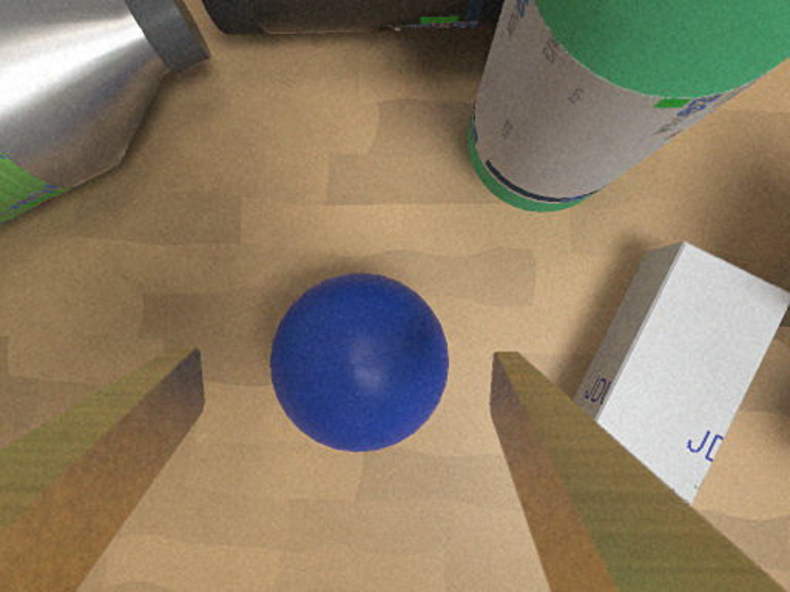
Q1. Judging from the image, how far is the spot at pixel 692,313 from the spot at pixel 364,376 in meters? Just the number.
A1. 0.11

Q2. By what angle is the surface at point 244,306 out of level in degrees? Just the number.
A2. 0

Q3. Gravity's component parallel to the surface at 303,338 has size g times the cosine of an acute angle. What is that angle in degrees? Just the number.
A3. 55

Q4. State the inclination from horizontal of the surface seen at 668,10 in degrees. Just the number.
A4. 65

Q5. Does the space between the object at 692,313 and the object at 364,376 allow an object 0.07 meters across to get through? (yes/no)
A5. No

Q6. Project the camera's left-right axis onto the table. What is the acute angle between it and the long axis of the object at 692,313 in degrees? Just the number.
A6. 63

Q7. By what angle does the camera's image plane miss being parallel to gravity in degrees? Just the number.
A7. 87

